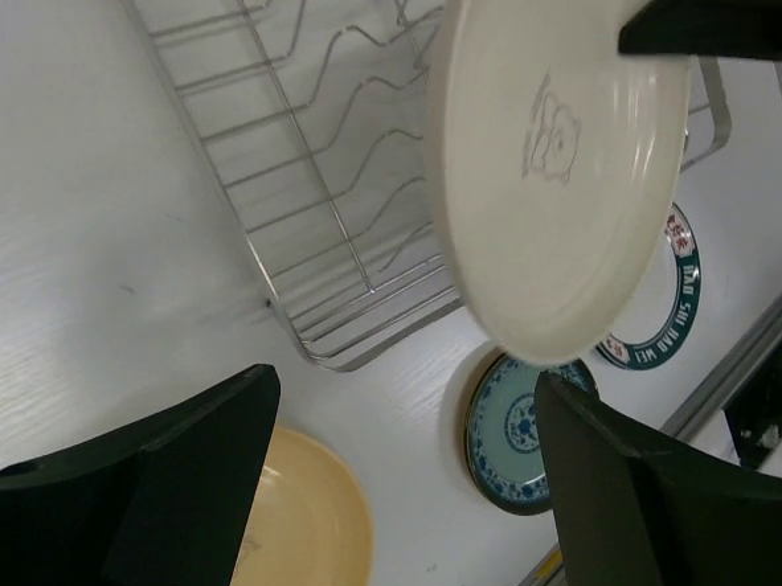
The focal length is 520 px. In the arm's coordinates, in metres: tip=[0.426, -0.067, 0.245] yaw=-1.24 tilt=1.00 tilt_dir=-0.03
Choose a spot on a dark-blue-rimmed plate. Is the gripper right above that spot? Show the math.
Dark-blue-rimmed plate: pixel (500, 437)
Going straight down, the gripper lands at: (251, 352)
Gap right in the image ~ 0.209 m
Gap up in the image ~ -0.075 m
Image right, in the arm's axes = (cos(yaw), sin(yaw)) = (cos(-1.24), sin(-1.24)) = (0.325, -0.946)
Image up, in the arm's axes = (-sin(yaw), cos(yaw)) = (0.946, 0.325)
Move = gap right * image right + gap up * image up = 0.209 * (0.325, -0.946) + (-0.075) * (0.946, 0.325) = (-0.003, -0.222) m
Goal = tip + move = (0.426, -0.067) + (-0.003, -0.222) = (0.423, -0.289) m
Length of the move = sqrt((-0.003)**2 + (-0.222)**2) = 0.222 m
Lined up (within 0.02 m)? 0.222 >= 0.02, so no
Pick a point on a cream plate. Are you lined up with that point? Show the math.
Cream plate: pixel (557, 132)
Going straight down, the gripper lands at: (251, 352)
Gap right in the image ~ 0.099 m
Gap up in the image ~ 0.106 m
Image right, in the arm's axes = (cos(yaw), sin(yaw)) = (cos(-1.24), sin(-1.24)) = (0.325, -0.946)
Image up, in the arm's axes = (-sin(yaw), cos(yaw)) = (0.946, 0.325)
Move = gap right * image right + gap up * image up = 0.099 * (0.325, -0.946) + 0.106 * (0.946, 0.325) = (0.132, -0.059) m
Goal = tip + move = (0.426, -0.067) + (0.132, -0.059) = (0.558, -0.126) m
Length of the move = sqrt(0.132**2 + (-0.059)**2) = 0.145 m
Lined up (within 0.02 m)? 0.145 >= 0.02, so no
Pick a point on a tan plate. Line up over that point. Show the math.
Tan plate: pixel (301, 576)
Going straight down, the gripper lands at: (251, 352)
Gap right in the image ~ 0.037 m
Gap up in the image ~ -0.158 m
Image right, in the arm's axes = (cos(yaw), sin(yaw)) = (cos(-1.24), sin(-1.24)) = (0.325, -0.946)
Image up, in the arm's axes = (-sin(yaw), cos(yaw)) = (0.946, 0.325)
Move = gap right * image right + gap up * image up = 0.037 * (0.325, -0.946) + (-0.158) * (0.946, 0.325) = (-0.137, -0.086) m
Goal = tip + move = (0.426, -0.067) + (-0.137, -0.086) = (0.289, -0.153) m
Length of the move = sqrt((-0.137)**2 + (-0.086)**2) = 0.162 m
Lined up before the move (within 0.02 m)? 0.162 >= 0.02, so no
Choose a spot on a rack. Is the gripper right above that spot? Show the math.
Rack: pixel (298, 95)
Going straight down, the gripper lands at: (251, 352)
Gap right in the image ~ 0.026 m
Gap up in the image ~ 0.178 m
Image right, in the arm's axes = (cos(yaw), sin(yaw)) = (cos(-1.24), sin(-1.24)) = (0.325, -0.946)
Image up, in the arm's axes = (-sin(yaw), cos(yaw)) = (0.946, 0.325)
Move = gap right * image right + gap up * image up = 0.026 * (0.325, -0.946) + 0.178 * (0.946, 0.325) = (0.177, 0.033) m
Goal = tip + move = (0.426, -0.067) + (0.177, 0.033) = (0.603, -0.034) m
Length of the move = sqrt(0.177**2 + 0.033**2) = 0.180 m
Lined up (within 0.02 m)? 0.180 >= 0.02, so no
